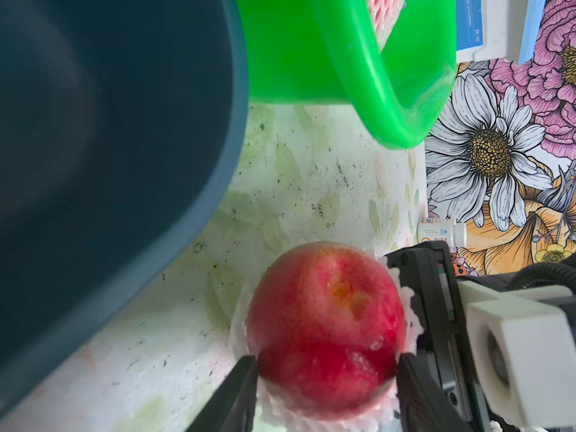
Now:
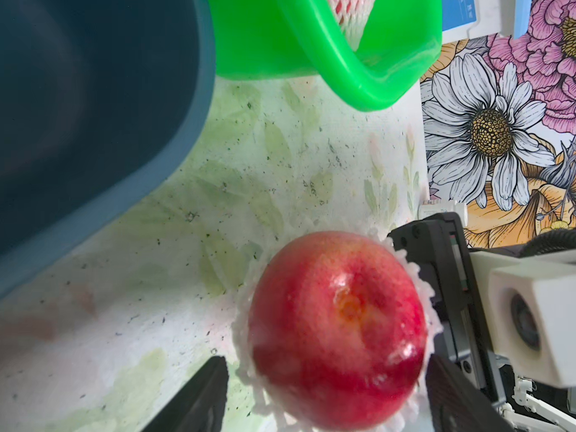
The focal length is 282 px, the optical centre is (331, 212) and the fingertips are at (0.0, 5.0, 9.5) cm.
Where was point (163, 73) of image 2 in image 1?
[188, 109]
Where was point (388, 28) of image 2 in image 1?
[404, 53]
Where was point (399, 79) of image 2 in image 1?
[426, 112]
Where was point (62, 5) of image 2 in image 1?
[75, 25]
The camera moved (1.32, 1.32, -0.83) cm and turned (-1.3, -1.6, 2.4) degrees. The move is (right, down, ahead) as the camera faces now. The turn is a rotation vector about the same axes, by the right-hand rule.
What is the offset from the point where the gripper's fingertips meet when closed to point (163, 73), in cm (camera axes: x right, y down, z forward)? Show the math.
Match in image 1: (188, 109)
Lens distortion: small
Corrected for the turn = (188, 109) rotated by (1.3, 1.6, -2.4) degrees = (192, 109)
Disparity in y = 109 - 73 = 36 px
Pixels from centre = 109 - 212 = -103 px
Depth = (focal length * move down - pixels from centre * move ahead) / disparity = (282 * 1.32 - (-103) * (-0.83)) / 36 = (372.24 - 85.49) / 36 = 286.75 / 36 = 8.0 cm
Right of the camera ≈ -4.7 cm
Down from the camera ≈ -3.7 cm
From the fingertips = (right, down, depth) - fingertips = (-4.7, -3.7, 8.0) - (0.0, 5.0, 9.5) = (-4.7, -8.7, -1.5) cm
Between the fingers? no
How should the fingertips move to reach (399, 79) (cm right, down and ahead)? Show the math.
Match in image 1: (426, 112)
Lens distortion: small
Corrected for the turn = (426, 112) rotated by (1.3, 1.6, -2.4) degrees = (431, 100)
Disparity in x = 431 - 399 = 32 px
Pixels from centre = 431 - 331 = 100 px
Depth = (focal length * move right - pixels from centre * move ahead) / disparity = (282 * 1.32 - 100 * (-0.83)) / 32 = (372.24 - (-83)) / 32 = 455.24 / 32 = 14.2 cm
Right of the camera ≈ 3.4 cm
Down from the camera ≈ -6.3 cm
From the fingertips = (right, down, depth) - fingertips = (3.4, -6.3, 14.2) - (0.0, 5.0, 9.5) = (3.4, -11.3, 4.7) cm
Between the fingers? no
